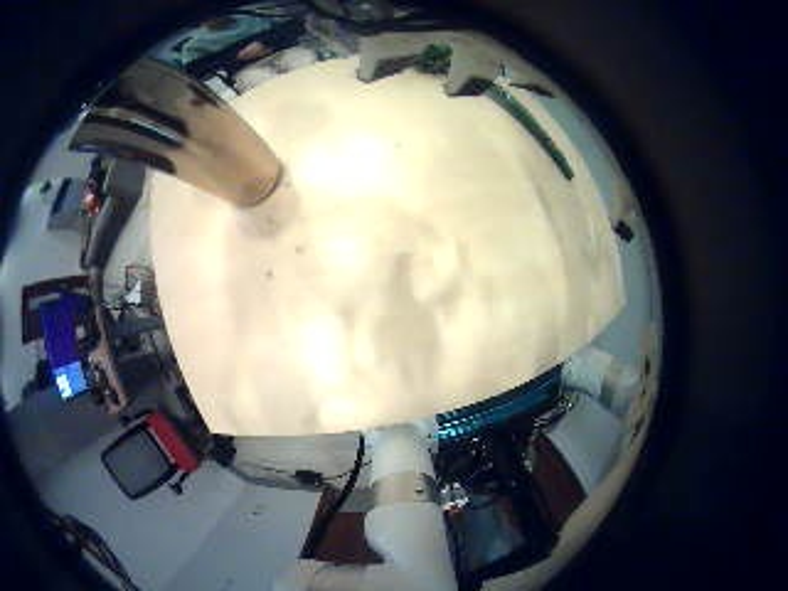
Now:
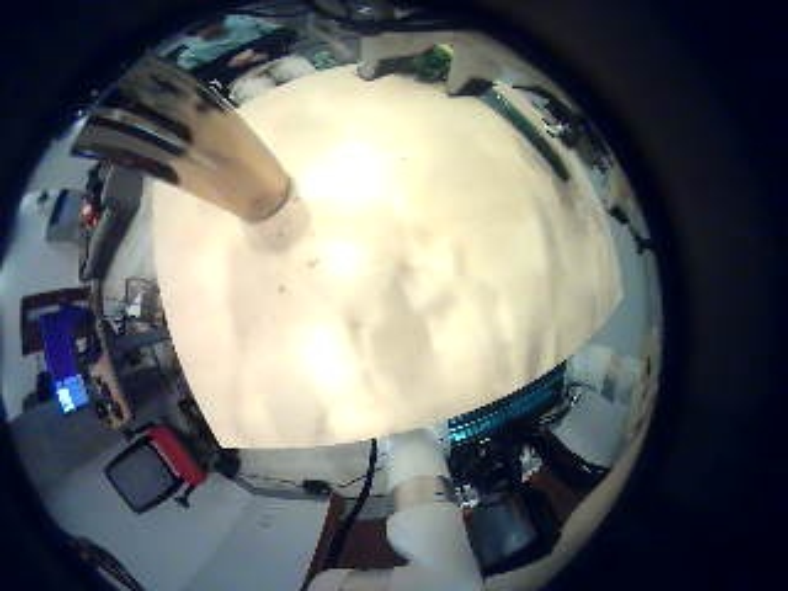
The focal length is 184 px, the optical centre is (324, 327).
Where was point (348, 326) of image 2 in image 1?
[342, 313]
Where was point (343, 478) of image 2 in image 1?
[337, 470]
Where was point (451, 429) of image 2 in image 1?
[441, 426]
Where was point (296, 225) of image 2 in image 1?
[287, 210]
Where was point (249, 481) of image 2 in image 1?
[243, 470]
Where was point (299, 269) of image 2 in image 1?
[290, 255]
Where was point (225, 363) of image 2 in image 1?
[218, 350]
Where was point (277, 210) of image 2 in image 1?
[267, 196]
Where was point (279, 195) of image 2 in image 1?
[270, 181]
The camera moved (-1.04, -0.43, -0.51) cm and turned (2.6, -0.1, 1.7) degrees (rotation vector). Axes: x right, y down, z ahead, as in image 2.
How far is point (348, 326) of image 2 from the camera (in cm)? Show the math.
Same point in image 1: (342, 313)
Lens distortion: small
Corrected for the turn = (342, 313) rotated by (-2.6, 0.1, -1.7) degrees = (342, 321)
Shift in x = 342 - 348 = -6 px, too small to triangulate
Depth by eye: about 25.2 cm
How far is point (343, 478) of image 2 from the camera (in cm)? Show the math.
Same point in image 1: (337, 470)
Lens distortion: too large to triangulate
Depth by eye: about 113.9 cm
